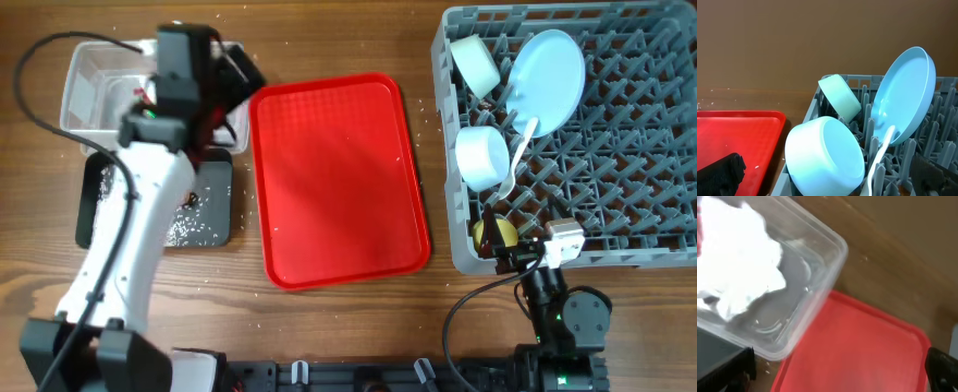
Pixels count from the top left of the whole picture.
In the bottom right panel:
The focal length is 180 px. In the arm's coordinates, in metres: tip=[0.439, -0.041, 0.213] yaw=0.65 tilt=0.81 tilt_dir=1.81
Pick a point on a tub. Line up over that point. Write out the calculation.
Tub: pixel (822, 267)
Spot straight below the gripper: (789, 347)
Offset right in the image ≈ 0.046 m
Offset up in the image ≈ 0.146 m
Image right, in the arm's axes = (cos(yaw), sin(yaw)) = (cos(0.65), sin(0.65)) = (0.796, 0.605)
Image up, in the arm's axes = (-sin(yaw), cos(yaw)) = (-0.605, 0.796)
Move = offset right × image right + offset up × image up = 0.046 × (0.796, 0.605) + 0.146 × (-0.605, 0.796) = (-0.052, 0.144) m
Goal = tip + move = (0.439, -0.041) + (-0.052, 0.144) = (0.387, 0.103) m
Length of the move = √((-0.052)² + 0.144²) = 0.153 m
Lined up already (within 0.02 m)? 0.153 ≥ 0.02, so no
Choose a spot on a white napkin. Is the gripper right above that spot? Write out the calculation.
White napkin: pixel (737, 258)
Spot straight below the gripper: (789, 347)
Offset right in the image ≈ -0.091 m
Offset up in the image ≈ 0.128 m
Image right, in the arm's axes = (cos(yaw), sin(yaw)) = (cos(0.65), sin(0.65)) = (0.796, 0.605)
Image up, in the arm's axes = (-sin(yaw), cos(yaw)) = (-0.605, 0.796)
Move = offset right × image right + offset up × image up = -0.091 × (0.796, 0.605) + 0.128 × (-0.605, 0.796) = (-0.150, 0.047) m
Goal = tip + move = (0.439, -0.041) + (-0.150, 0.047) = (0.289, 0.006) m
Length of the move = √((-0.150)² + 0.047²) = 0.157 m
Lined up (within 0.02 m)? 0.157 ≥ 0.02, so no
